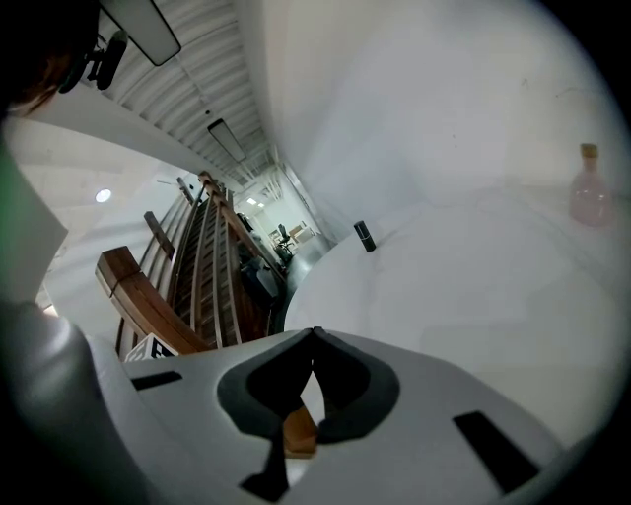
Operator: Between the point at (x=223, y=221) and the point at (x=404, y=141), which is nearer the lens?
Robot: the point at (x=404, y=141)
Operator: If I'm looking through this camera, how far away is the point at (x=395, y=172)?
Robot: 54.6 centimeters
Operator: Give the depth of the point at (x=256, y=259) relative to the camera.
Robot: 197.6 centimeters
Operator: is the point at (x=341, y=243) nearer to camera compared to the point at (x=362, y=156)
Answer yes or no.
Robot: yes
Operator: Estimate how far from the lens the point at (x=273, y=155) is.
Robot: 276.7 centimeters
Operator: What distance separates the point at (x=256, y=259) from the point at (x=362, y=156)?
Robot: 176.4 centimeters
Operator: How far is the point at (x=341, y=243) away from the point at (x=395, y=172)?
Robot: 42.3 centimeters
